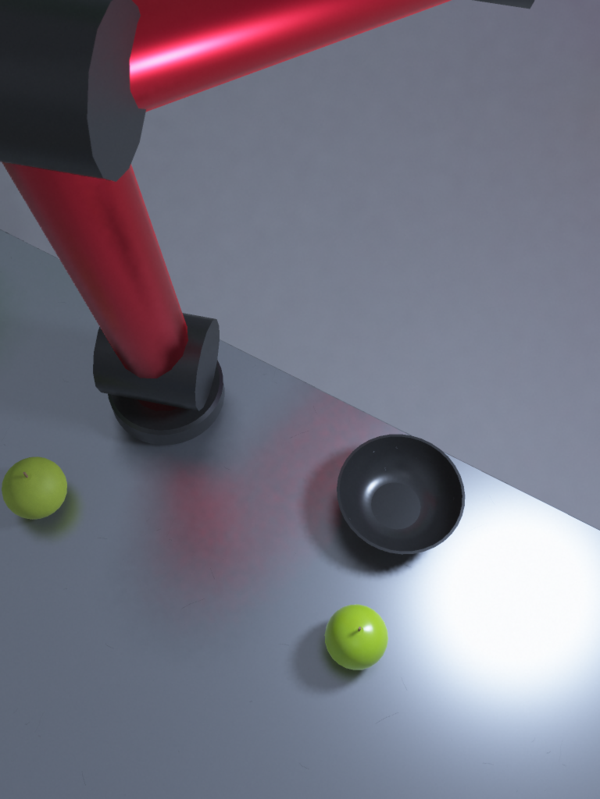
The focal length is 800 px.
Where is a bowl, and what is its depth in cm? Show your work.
Position in the image: (401, 494)
Edges: (337, 493), (464, 493)
Span in the image = 464 - 337 = 127 px
Real span ≈ 13.8 cm
Depth = focal length * real span / span in the image = 800 * 13.8 / 127 = 86.9 cm
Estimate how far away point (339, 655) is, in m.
0.784
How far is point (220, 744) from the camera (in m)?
0.784
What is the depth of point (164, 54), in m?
0.488
